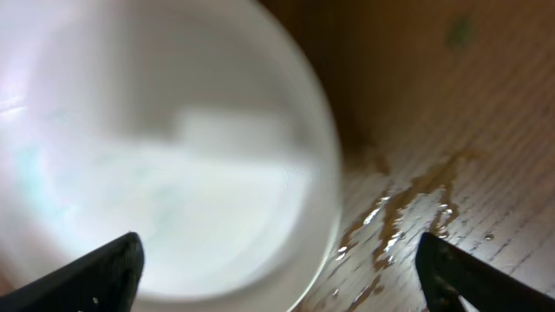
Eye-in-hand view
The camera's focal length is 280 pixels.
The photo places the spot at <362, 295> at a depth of 14.1 cm.
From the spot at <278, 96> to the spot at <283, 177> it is 3.5 cm.
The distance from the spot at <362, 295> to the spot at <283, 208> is 6.2 cm.
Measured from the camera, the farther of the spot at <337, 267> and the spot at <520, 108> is the spot at <337, 267>.
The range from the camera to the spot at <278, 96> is 12.0 cm.
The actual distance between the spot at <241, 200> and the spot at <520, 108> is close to 12.0 cm.
